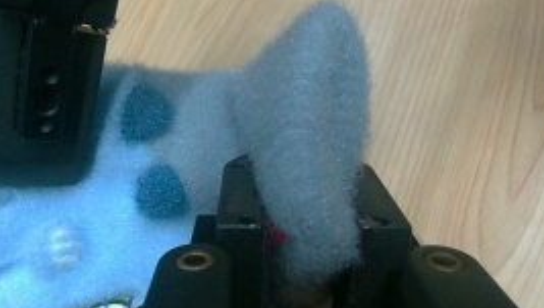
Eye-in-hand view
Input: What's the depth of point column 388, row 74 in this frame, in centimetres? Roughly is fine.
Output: 26 cm.
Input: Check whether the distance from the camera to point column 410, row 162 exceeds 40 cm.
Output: No.
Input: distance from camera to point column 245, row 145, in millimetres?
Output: 94 mm.
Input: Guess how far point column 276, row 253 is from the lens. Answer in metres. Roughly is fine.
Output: 0.08 m.
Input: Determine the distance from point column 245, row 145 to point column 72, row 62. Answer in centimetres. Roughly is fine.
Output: 4 cm.
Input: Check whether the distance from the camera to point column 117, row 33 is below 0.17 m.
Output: No.
